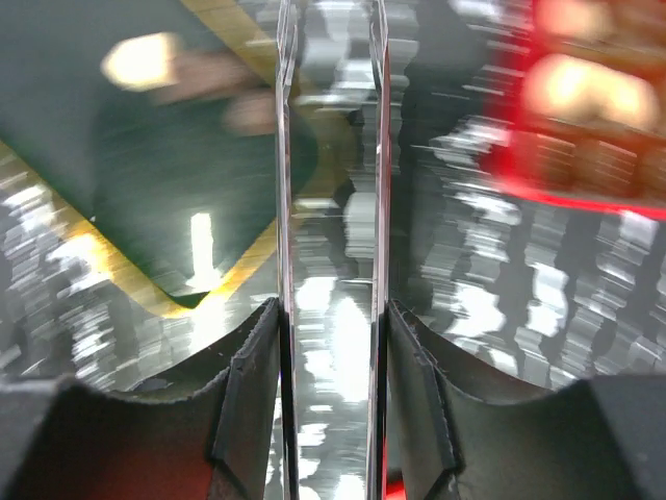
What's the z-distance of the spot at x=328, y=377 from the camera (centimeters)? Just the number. 33.0
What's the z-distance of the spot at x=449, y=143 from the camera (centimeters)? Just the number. 28.9
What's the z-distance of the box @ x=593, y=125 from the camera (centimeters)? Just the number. 27.5
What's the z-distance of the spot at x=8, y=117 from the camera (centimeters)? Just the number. 29.8
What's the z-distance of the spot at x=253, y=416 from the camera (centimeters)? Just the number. 9.6
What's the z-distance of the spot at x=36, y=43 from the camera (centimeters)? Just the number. 28.9
